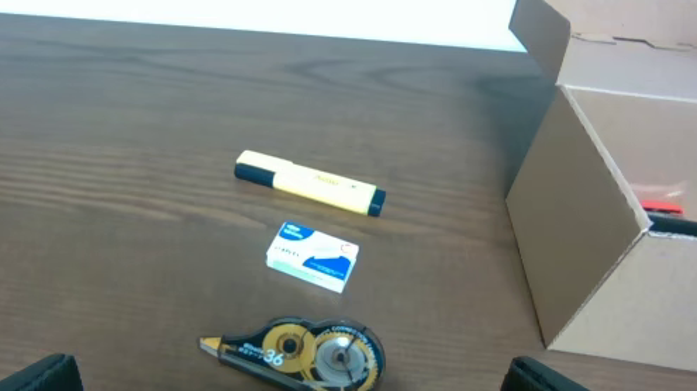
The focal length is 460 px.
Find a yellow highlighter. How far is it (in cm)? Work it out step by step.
Position in the image: (355, 196)
Edge pixels: (236, 161), (382, 203)
Span in the image = sqrt((382 - 236)^2 + (203 - 161)^2) = 152 px
Physical span ≈ 11.6 cm
Depth = focal length * physical span / span in the image = 460 * 11.6 / 152 = 35.1 cm
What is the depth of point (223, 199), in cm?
34.6
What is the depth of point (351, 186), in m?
0.340
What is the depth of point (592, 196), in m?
0.243
